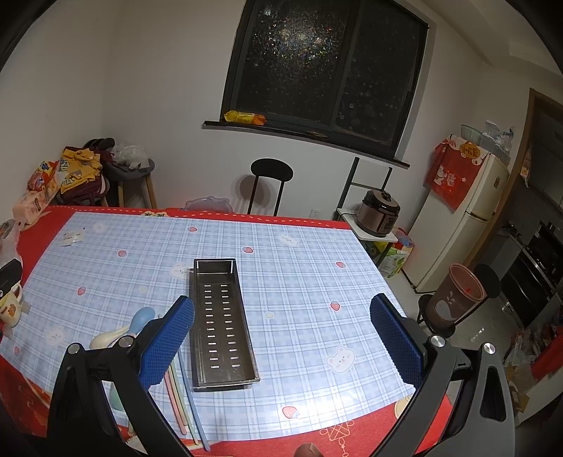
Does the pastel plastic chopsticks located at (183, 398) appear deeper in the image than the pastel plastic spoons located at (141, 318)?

No.

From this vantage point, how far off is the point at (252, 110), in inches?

About 49.4in.

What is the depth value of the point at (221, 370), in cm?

About 30.8cm.

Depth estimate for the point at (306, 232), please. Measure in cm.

About 72.1cm.

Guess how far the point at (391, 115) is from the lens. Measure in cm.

About 143.8cm.

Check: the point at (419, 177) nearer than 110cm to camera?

No.

